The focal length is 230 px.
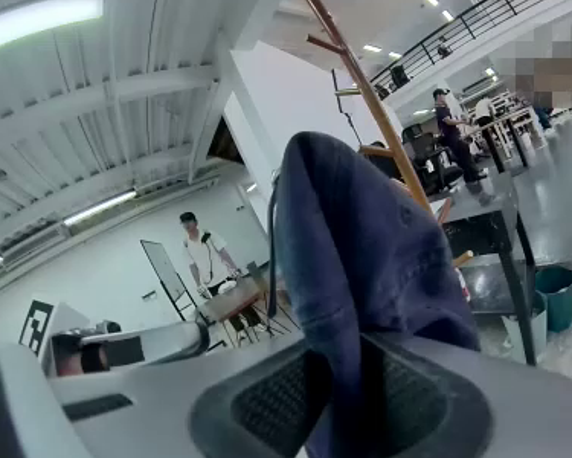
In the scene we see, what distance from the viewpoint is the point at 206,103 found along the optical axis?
260.0 cm

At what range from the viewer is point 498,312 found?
0.715 metres

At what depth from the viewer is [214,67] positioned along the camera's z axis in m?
2.228

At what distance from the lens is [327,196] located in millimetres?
97

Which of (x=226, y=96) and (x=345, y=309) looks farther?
(x=226, y=96)

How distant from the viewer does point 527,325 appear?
0.564 meters

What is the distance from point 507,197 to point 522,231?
42.5 centimetres

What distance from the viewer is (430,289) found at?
96 mm

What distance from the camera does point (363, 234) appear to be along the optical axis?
3.75 inches

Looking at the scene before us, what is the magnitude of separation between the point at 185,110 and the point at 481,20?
239.19 inches

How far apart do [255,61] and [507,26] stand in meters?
5.184

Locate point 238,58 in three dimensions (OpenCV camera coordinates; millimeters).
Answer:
(-502, -1536, 1851)

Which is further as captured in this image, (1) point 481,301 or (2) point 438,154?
(2) point 438,154

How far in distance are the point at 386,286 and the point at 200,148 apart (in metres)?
4.066

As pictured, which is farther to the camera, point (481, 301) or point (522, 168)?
point (522, 168)

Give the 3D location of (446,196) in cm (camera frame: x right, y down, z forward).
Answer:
(82.7, -16.9, 100.4)

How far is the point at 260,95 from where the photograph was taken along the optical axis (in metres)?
1.917

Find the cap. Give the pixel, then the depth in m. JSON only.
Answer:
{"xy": [356, 267], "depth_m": 0.097}
